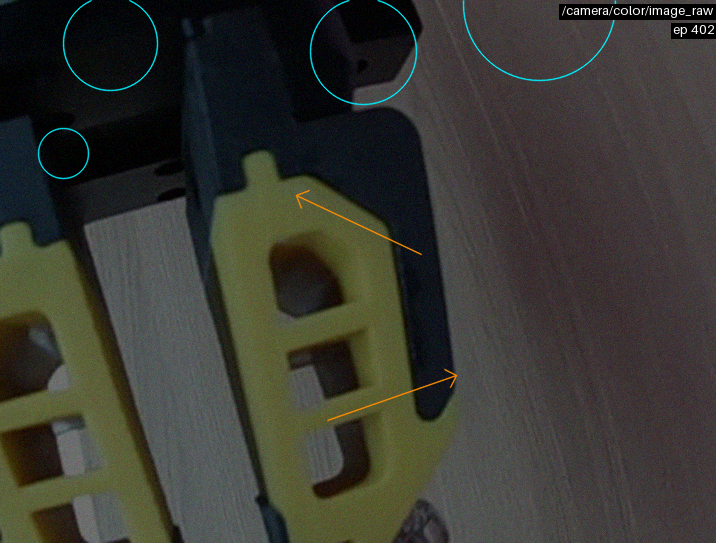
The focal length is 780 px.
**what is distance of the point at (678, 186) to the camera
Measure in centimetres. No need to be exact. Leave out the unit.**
47

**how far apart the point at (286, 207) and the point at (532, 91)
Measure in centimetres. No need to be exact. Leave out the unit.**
41

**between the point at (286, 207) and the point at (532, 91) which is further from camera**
point at (532, 91)

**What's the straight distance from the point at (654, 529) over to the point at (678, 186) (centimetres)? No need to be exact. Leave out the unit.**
21

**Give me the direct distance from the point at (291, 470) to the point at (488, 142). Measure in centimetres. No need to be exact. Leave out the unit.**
39

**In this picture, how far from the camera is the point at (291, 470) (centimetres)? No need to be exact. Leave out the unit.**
10

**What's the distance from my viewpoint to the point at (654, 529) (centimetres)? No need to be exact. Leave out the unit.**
40

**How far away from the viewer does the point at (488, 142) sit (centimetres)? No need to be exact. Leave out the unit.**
46

